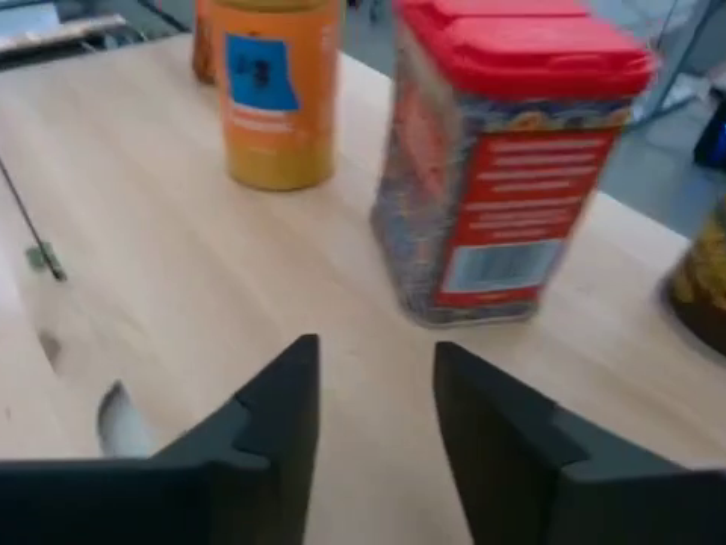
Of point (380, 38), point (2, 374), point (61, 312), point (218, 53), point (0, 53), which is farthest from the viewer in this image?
point (380, 38)

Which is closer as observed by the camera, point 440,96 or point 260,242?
point 440,96

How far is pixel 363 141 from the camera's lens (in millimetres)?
230

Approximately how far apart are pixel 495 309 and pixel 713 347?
6.4cm

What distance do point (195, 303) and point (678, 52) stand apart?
8.465 ft

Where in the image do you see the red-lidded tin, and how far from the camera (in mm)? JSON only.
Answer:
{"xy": [510, 159], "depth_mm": 111}

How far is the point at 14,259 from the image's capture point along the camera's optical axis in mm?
356

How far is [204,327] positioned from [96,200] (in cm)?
8.3

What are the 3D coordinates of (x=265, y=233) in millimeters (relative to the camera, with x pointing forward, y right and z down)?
(177, -36, -14)

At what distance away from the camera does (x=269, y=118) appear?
0.17m

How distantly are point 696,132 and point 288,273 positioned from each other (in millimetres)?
2604

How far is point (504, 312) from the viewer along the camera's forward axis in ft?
0.50

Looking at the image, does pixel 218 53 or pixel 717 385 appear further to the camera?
pixel 218 53

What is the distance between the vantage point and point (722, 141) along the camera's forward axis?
1.96 m

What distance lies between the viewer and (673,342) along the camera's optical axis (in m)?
0.15

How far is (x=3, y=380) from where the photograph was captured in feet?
0.93

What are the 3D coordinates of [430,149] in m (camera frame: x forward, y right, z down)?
(0.123, 0.017, -0.031)

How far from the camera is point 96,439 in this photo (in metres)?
0.26
